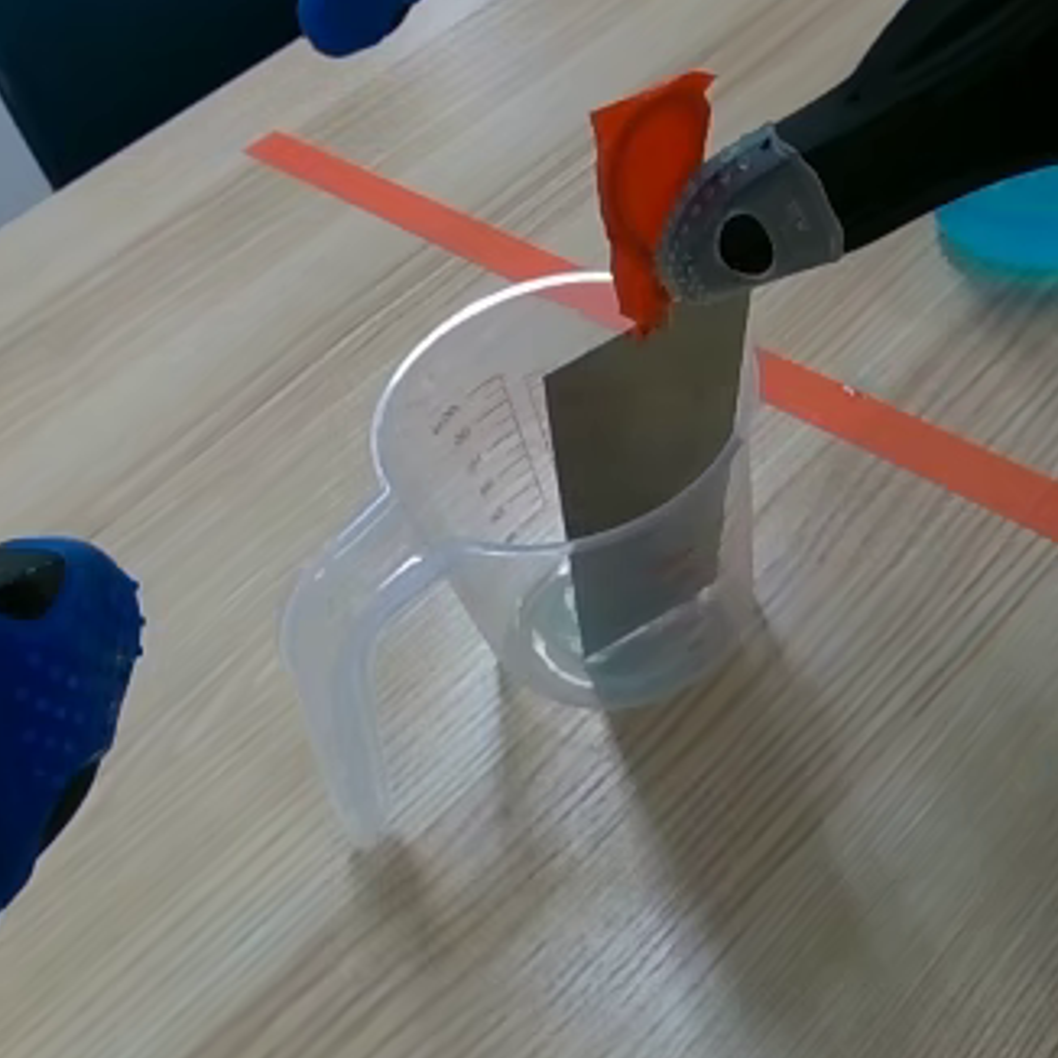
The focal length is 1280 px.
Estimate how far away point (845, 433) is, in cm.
39.5
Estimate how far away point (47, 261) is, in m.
0.563
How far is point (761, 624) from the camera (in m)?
0.358
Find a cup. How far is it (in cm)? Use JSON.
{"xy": [472, 459], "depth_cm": 34.9}
